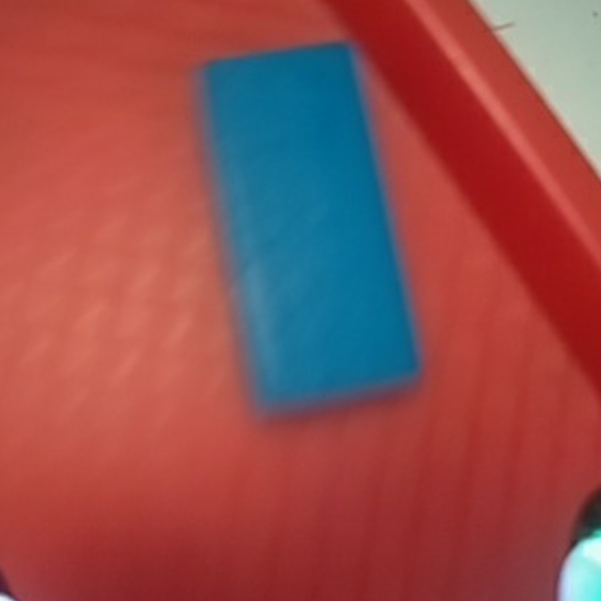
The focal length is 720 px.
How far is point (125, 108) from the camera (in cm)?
13.7
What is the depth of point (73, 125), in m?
0.14
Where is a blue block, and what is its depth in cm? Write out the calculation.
Pixel: (322, 298)
Endpoints: (272, 54), (341, 399)
Apparent size = sqrt((341 - 272)**2 + (399 - 54)**2) = 352 px
Actual size ~ 6.2 cm
Depth = focal length * actual size / apparent size = 720 * 6.2 / 352 = 12.7 cm
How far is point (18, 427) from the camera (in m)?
0.13
